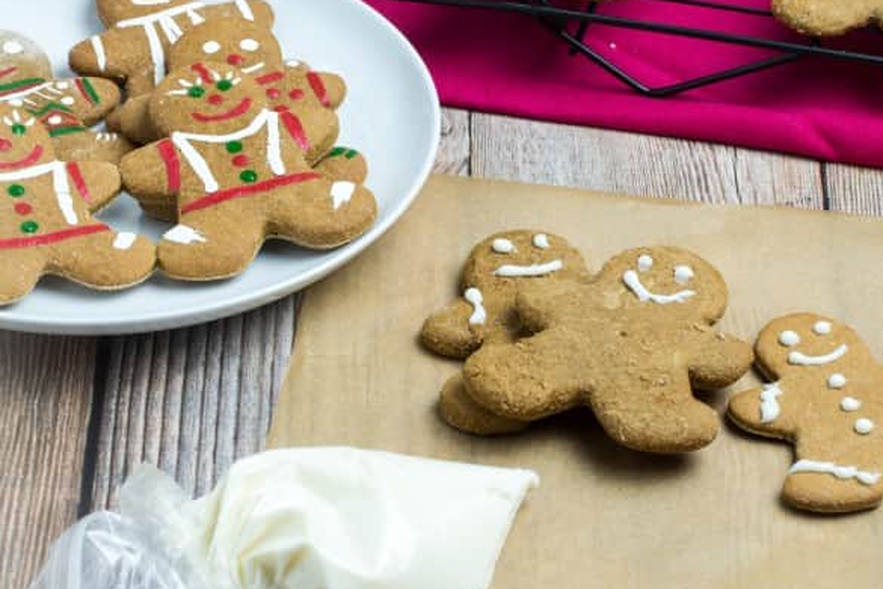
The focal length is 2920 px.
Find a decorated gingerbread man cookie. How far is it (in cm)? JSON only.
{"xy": [618, 351], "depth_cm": 78.5}
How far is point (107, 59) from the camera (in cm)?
87.4
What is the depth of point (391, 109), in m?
0.871
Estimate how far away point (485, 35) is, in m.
0.950
